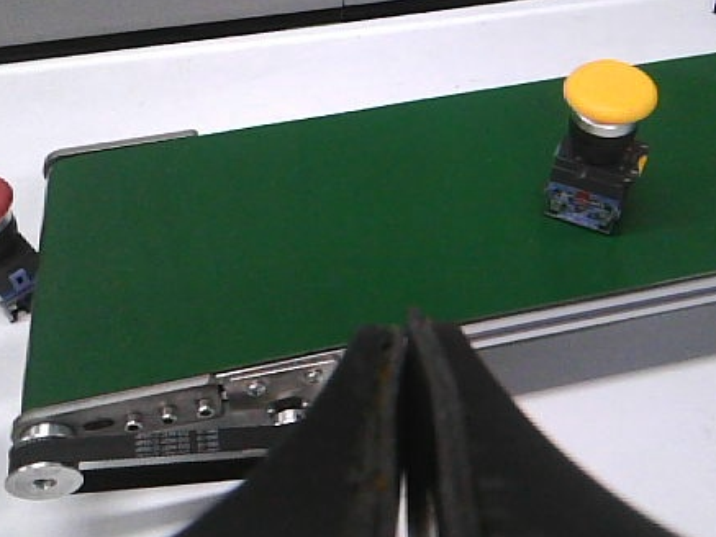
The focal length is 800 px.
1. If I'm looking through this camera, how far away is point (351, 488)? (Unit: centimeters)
About 7.5 cm
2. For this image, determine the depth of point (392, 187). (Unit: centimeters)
About 40.0 cm
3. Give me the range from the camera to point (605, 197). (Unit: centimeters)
About 35.2 cm
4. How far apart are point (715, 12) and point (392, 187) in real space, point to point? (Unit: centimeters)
About 35.1 cm
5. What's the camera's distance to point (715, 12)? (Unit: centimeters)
About 58.6 cm
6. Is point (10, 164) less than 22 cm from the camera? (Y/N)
N
